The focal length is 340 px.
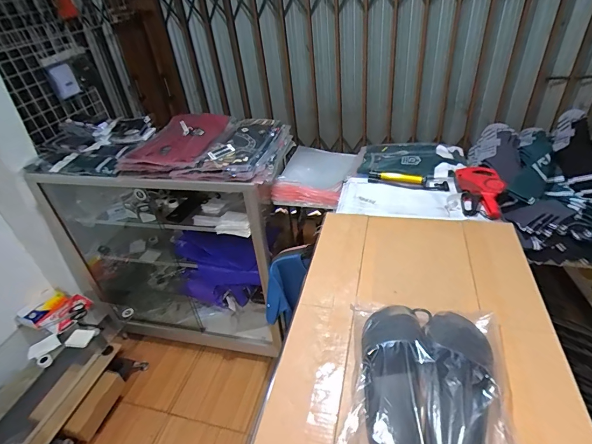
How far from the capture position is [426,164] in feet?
4.097

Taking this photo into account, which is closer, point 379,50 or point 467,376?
point 467,376

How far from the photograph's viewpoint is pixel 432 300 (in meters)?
0.747

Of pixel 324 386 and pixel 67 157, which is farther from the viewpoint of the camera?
pixel 67 157

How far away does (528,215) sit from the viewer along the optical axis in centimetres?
92.4

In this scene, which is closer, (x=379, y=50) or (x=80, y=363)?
(x=80, y=363)

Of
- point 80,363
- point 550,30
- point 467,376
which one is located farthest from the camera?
point 550,30

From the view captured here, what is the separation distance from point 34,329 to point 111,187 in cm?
77.6

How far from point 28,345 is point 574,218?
6.694 feet

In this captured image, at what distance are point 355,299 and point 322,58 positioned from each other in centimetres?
177.0

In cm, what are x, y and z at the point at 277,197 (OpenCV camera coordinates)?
(-6.9, -9.4, 132.0)

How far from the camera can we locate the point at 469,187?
3.389ft

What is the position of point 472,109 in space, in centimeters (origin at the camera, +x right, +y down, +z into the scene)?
(102.8, -65.6, 200.2)

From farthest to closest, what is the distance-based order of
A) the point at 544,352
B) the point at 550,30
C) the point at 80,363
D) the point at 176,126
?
the point at 550,30 > the point at 80,363 > the point at 176,126 > the point at 544,352

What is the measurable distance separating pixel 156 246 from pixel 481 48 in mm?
2165

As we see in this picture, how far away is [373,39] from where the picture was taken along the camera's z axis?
6.532ft

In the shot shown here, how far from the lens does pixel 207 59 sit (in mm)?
2422

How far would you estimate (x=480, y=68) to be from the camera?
1902mm

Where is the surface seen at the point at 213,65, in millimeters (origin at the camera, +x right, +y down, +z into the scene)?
(-598, -1132, 2493)

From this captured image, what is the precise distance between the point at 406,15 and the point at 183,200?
1.547 metres

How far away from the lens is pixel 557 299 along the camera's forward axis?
42.01 inches

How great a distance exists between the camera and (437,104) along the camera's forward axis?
207.4 centimetres

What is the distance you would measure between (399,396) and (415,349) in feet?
0.258
